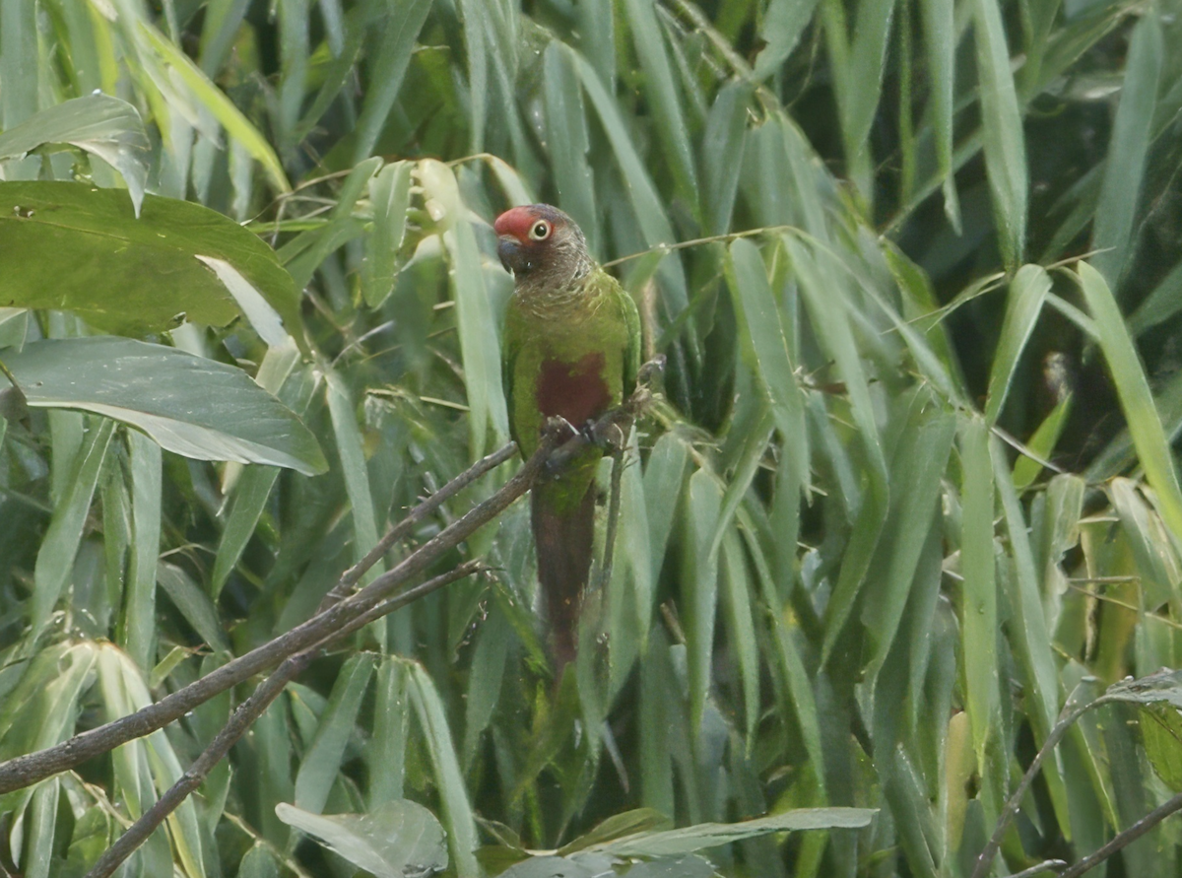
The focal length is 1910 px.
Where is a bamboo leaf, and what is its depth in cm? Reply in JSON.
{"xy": [1128, 151], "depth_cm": 109.9}
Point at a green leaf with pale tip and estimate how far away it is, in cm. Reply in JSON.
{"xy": [979, 586], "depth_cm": 97.8}
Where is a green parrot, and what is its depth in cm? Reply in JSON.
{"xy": [563, 382], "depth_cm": 98.1}
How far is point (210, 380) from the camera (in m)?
0.626
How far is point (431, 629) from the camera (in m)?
1.099
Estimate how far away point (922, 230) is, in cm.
134.6
